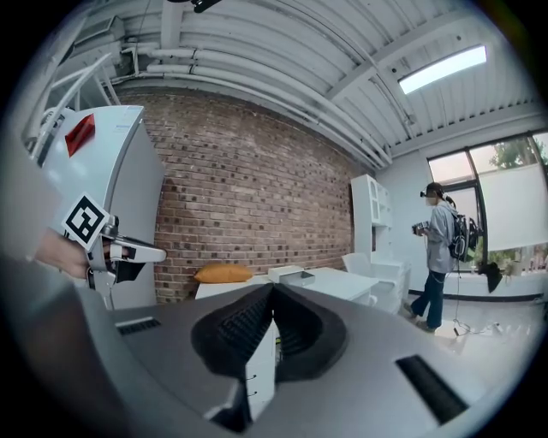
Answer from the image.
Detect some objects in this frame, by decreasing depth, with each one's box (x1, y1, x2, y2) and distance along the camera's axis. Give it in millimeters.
- white cabinet: [351, 175, 392, 257]; 1511 mm
- white box: [268, 265, 304, 283]; 872 mm
- orange pillow: [194, 263, 253, 283]; 738 mm

